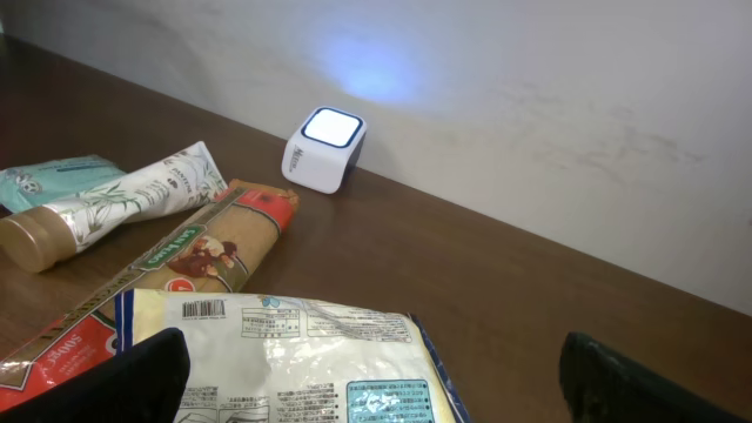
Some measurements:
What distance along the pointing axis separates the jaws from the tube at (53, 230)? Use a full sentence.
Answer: In the gripper's forward direction, the gap from the tips to the tube at (53, 230) measures 7.4in.
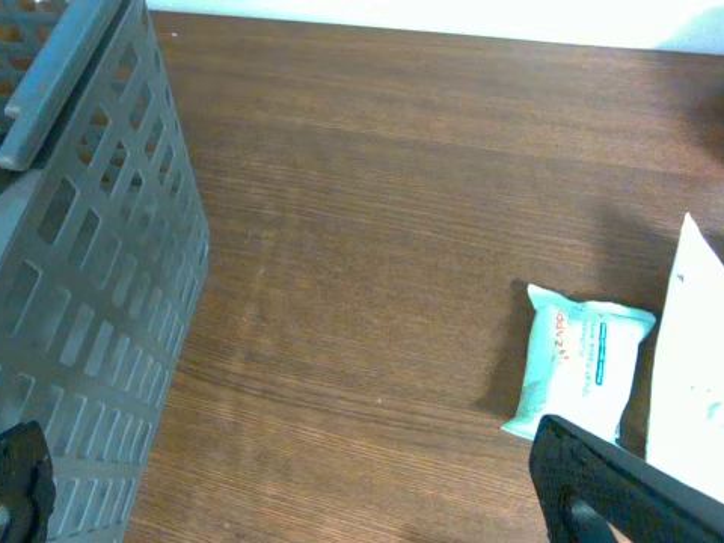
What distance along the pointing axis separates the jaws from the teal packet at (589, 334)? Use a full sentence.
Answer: In the gripper's forward direction, the gap from the tips to the teal packet at (589, 334) measures 8.5in.
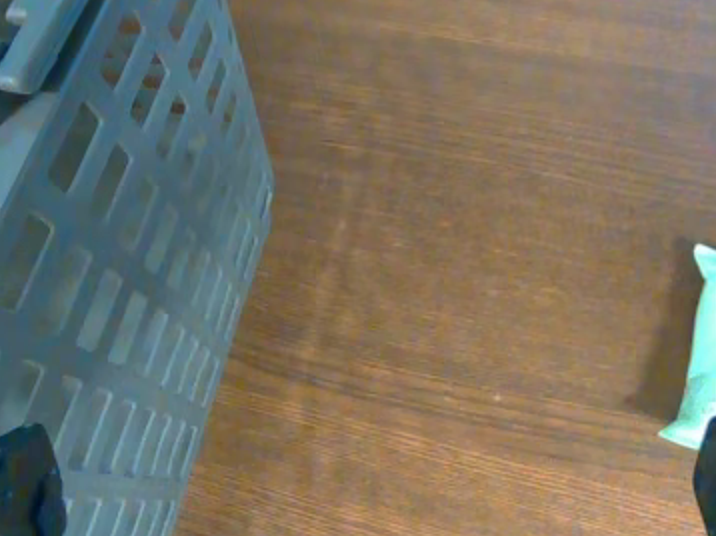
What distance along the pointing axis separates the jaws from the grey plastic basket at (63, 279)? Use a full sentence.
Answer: In the gripper's forward direction, the gap from the tips to the grey plastic basket at (63, 279) measures 3.9in.
